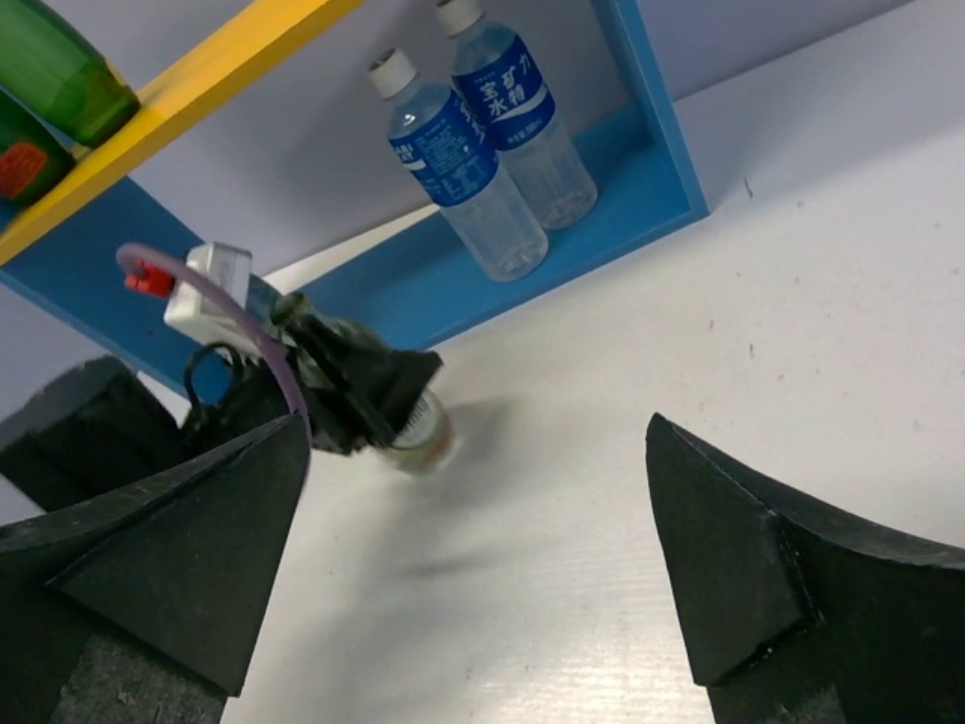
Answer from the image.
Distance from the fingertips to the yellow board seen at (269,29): 365 mm.
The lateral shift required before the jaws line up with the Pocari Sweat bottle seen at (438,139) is 38 mm to the left.
